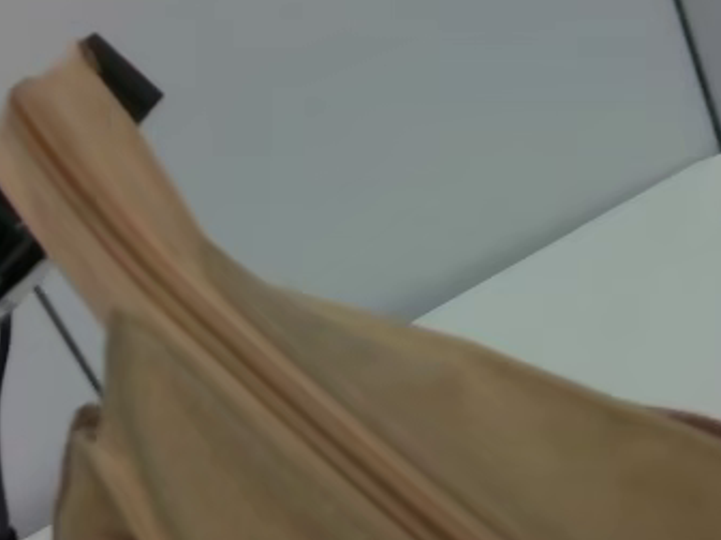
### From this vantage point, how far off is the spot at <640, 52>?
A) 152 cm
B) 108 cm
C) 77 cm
C) 77 cm

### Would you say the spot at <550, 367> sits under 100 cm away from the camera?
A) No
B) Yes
B) Yes

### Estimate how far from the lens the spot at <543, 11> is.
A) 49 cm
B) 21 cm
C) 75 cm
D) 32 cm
C) 75 cm

